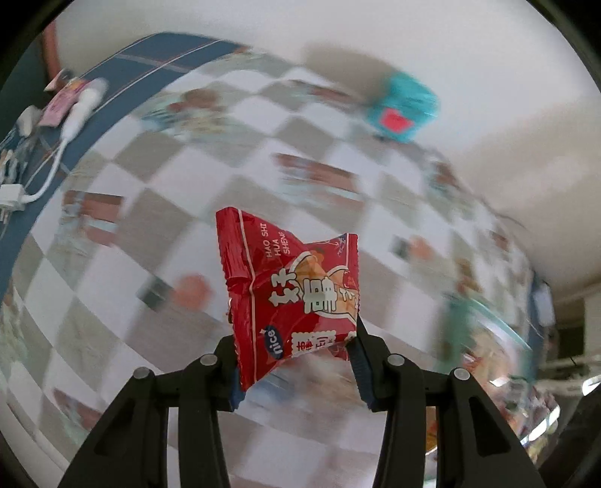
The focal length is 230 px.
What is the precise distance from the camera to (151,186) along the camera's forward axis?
0.177 meters

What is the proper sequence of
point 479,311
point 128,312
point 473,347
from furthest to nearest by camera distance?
point 479,311 > point 473,347 > point 128,312

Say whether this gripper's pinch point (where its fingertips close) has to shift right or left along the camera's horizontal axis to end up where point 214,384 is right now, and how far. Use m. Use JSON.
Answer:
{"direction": "left", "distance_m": 0.029}

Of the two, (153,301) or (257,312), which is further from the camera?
(153,301)

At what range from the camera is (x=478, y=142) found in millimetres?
274

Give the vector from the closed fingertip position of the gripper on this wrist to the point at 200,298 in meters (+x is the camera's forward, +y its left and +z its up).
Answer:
(0.036, 0.077, 0.004)

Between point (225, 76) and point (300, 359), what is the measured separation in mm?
371

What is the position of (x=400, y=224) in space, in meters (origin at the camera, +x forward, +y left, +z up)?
(0.248, -0.117, 0.039)

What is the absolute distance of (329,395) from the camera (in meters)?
0.172

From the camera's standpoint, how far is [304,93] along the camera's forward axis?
0.276m

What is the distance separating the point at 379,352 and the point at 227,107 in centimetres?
29.0

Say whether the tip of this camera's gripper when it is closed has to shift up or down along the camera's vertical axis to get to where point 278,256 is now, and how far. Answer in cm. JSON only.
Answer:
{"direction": "up", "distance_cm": 3.5}

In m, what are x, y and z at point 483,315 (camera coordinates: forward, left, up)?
(0.236, -0.254, -0.080)

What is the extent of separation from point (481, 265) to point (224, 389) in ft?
1.281

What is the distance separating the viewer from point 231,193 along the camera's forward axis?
19.9 cm

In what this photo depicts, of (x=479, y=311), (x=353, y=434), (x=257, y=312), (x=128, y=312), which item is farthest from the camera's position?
(x=479, y=311)

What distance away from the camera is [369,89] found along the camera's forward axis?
302 mm

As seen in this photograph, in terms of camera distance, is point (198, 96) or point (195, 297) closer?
point (195, 297)

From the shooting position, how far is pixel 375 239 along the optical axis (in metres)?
0.230

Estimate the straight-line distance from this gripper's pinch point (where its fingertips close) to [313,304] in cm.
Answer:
5.2

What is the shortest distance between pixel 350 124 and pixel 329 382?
1.037 feet

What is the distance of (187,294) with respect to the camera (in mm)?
164

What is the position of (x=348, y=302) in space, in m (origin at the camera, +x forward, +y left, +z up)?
(0.087, -0.019, -0.017)

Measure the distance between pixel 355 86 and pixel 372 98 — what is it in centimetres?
3.5

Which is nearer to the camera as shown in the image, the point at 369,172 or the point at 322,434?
the point at 322,434

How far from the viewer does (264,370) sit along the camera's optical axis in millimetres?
75

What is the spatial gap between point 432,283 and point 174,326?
0.269 meters
